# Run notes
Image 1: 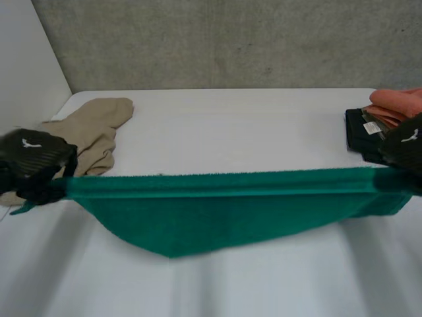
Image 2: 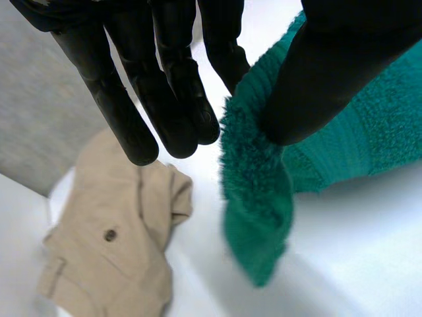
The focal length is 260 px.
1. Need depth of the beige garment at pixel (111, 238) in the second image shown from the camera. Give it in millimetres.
318
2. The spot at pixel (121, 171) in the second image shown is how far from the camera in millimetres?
371
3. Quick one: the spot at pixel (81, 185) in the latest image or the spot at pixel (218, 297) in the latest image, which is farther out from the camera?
spot at pixel (81, 185) in the latest image
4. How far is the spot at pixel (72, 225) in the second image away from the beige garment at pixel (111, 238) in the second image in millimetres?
74
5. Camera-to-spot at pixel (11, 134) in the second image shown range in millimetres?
620
